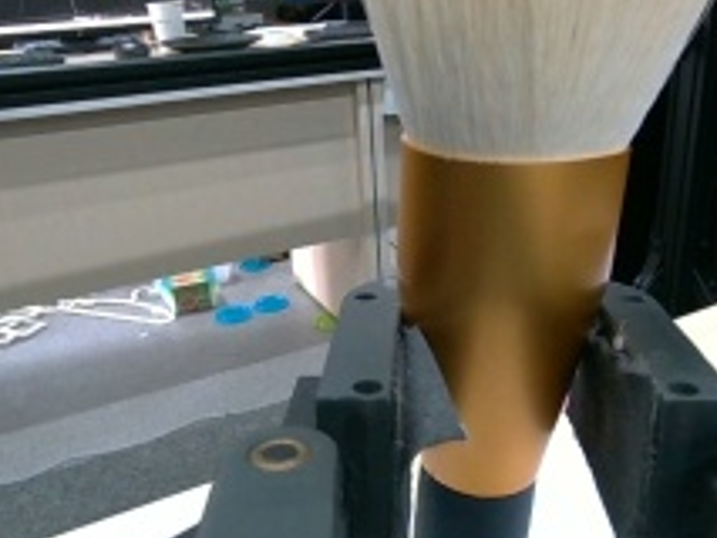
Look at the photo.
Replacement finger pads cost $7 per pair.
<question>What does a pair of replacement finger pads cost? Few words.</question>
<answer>$7 per pair</answer>
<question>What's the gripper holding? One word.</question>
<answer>Brush</answer>
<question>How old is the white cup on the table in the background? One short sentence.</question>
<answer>I can't tell its age from the photo.</answer>
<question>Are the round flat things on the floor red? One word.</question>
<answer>No</answer>
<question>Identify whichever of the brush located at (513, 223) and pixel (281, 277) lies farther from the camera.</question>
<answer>Looks like pixel (281, 277).</answer>
